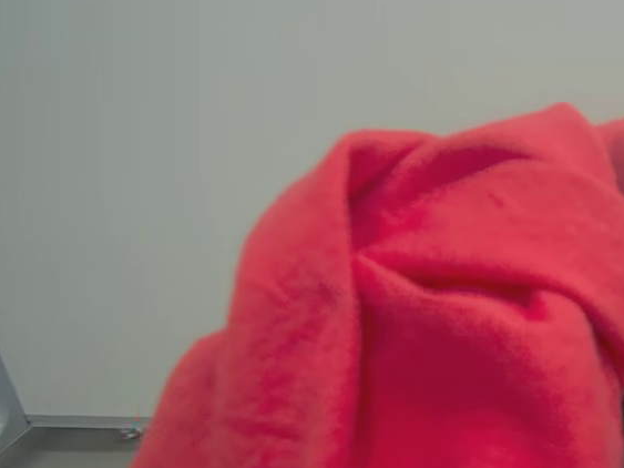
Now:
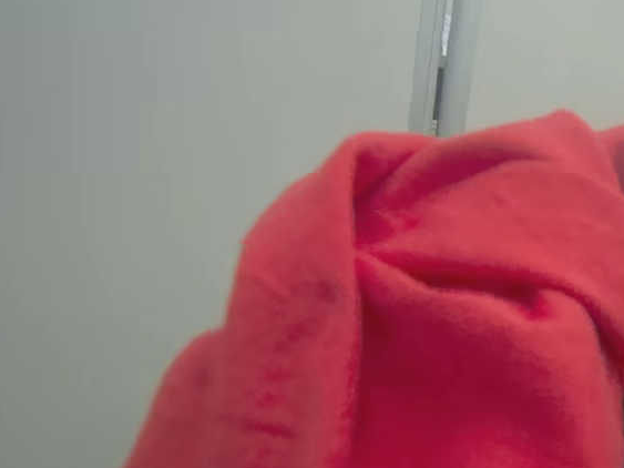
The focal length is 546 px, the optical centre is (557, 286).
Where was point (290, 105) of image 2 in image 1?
[615, 9]
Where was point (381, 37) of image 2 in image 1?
out of view
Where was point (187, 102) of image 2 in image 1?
[526, 12]
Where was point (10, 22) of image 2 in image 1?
out of view
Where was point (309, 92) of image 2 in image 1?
out of view
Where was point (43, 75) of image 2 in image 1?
out of view
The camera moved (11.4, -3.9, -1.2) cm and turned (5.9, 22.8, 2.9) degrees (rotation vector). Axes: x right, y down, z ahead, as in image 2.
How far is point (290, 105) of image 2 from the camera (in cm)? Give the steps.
In image 1: (615, 9)
Lens distortion: small
With the camera's turn undone = (615, 9) rotated by (-5.9, -22.8, -2.9) degrees = (382, 70)
Parallax in x = 382 − 290 = 92 px
Pixels from centre = 382 − 557 = -175 px
Depth = (focal length × move right − pixels from centre × move ahead) ÷ parallax = (546 × 11.4 − (-175) × (-1.2)) ÷ 92 = (6224.4 − 210) ÷ 92 = 6014.4 ÷ 92 = 65.4 cm
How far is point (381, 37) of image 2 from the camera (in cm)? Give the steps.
In image 1: out of view, so can't triangulate
Estimated depth ≈ 67.2 cm
